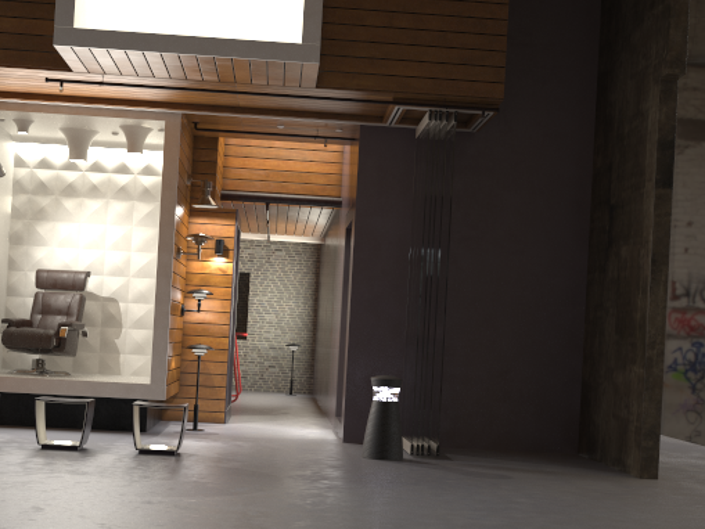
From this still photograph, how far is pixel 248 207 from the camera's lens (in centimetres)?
1498

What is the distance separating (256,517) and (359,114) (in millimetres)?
5597

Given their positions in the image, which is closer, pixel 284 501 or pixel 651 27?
pixel 284 501

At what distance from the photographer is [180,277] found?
12472 millimetres

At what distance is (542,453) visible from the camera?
1157cm

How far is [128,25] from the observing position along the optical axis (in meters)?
11.0

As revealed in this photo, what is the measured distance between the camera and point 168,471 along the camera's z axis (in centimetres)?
846

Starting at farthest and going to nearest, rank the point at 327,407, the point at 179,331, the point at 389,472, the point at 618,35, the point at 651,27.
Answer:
the point at 327,407, the point at 179,331, the point at 618,35, the point at 651,27, the point at 389,472

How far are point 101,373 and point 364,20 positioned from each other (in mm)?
4957

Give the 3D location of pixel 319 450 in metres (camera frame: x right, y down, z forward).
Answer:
(-0.29, 1.62, 10.61)

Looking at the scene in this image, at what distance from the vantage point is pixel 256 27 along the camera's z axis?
11110 millimetres

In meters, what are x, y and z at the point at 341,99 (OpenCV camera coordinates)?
(-0.09, -1.39, 10.41)

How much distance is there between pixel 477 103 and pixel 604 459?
3.31 meters

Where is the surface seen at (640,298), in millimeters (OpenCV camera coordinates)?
(2352, 279, 10021)

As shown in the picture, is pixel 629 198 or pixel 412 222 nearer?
pixel 629 198

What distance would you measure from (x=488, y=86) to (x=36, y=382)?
4.89 metres

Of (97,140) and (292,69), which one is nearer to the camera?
(292,69)

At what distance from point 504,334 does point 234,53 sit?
13.2ft

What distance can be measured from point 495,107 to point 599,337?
2346mm

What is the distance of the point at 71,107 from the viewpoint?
1145cm

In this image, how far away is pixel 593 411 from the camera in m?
11.2

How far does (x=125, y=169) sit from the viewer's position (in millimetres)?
13108

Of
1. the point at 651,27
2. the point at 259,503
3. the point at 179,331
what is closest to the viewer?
the point at 259,503
